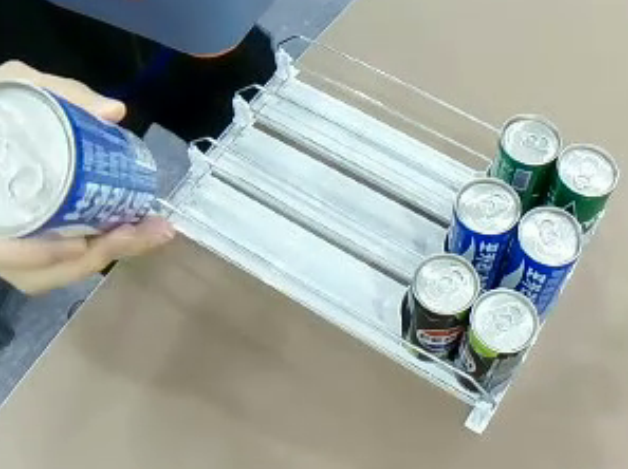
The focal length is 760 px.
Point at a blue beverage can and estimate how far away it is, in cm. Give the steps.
Position in the image: (546, 250)
Opposite edges: (513, 248), (572, 269)
Size in the image = sqrt((572 - 513)**2 + (269 - 248)**2) = 63 px
Actual size ~ 4.9 cm
Depth = focal length * actual size / size in the image = 760 * 4.9 / 63 = 59.1 cm
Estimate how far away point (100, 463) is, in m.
0.630
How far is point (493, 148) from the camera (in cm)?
77.2
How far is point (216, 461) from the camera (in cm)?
63.3
